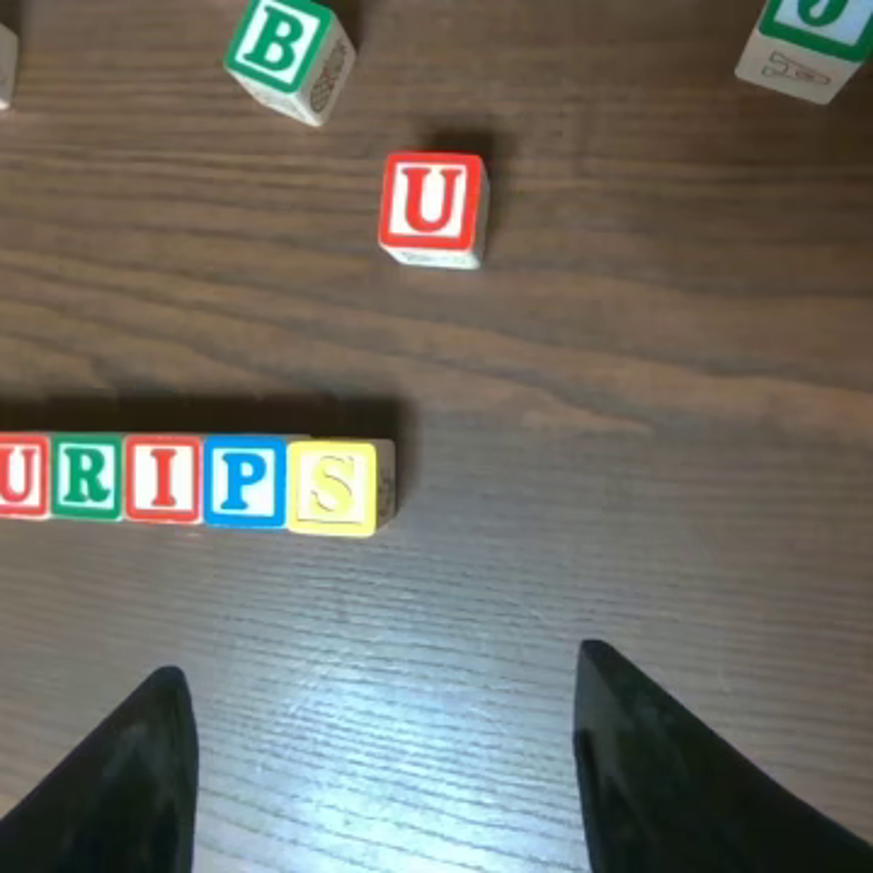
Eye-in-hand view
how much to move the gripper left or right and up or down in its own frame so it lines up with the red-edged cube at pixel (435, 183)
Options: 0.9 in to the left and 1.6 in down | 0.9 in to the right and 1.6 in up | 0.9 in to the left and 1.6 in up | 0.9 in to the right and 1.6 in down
0.9 in to the right and 1.6 in up
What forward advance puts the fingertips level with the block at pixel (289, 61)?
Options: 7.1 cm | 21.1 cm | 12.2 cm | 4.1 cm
21.1 cm
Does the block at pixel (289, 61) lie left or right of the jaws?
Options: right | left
left
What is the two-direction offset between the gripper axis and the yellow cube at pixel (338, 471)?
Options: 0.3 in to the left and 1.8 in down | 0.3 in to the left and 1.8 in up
0.3 in to the left and 1.8 in down
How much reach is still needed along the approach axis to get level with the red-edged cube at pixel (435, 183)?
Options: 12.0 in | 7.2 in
7.2 in
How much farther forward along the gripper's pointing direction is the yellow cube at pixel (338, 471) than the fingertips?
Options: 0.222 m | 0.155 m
0.155 m
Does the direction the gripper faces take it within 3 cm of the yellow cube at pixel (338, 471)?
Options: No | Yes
No
